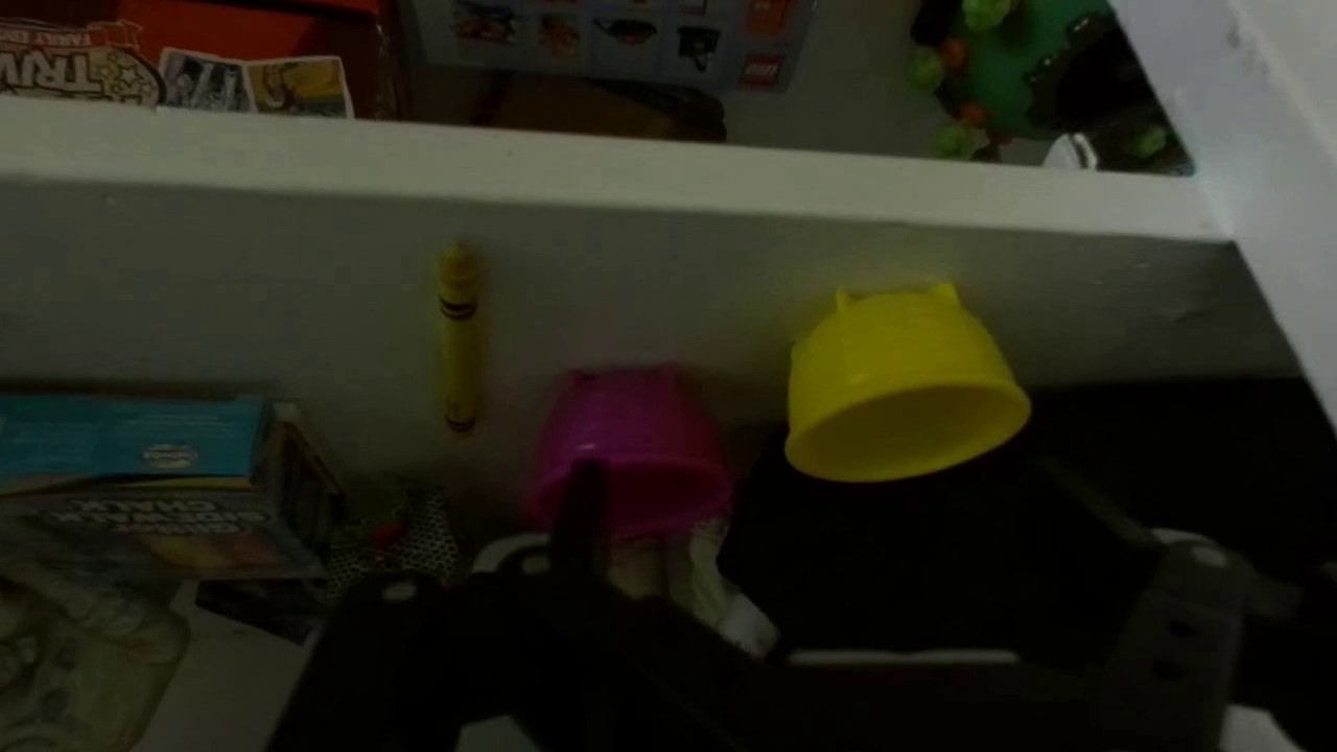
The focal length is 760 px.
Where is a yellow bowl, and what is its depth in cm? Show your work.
Pixel: (907, 398)
Endpoints: (789, 390), (1012, 376)
Size in pixels = √((1012 − 789)² + (390 − 376)²) = 223 px
Actual size ≈ 5.4 cm
Distance = focal length × actual size ÷ size in pixels = 760 × 5.4 ÷ 223 = 18.4 cm
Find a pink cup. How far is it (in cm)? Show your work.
Pixel: (629, 419)
Endpoints: (537, 458), (718, 447)
Size in pixels = √((718 − 537)² + (458 − 447)²) = 181 px
Actual size ≈ 5.2 cm
Distance = focal length × actual size ÷ size in pixels = 760 × 5.2 ÷ 181 = 21.8 cm
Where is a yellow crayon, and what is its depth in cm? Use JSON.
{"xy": [456, 285], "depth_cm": 17.7}
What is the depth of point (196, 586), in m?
0.32
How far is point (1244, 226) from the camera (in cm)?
18.0
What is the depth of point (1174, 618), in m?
0.09
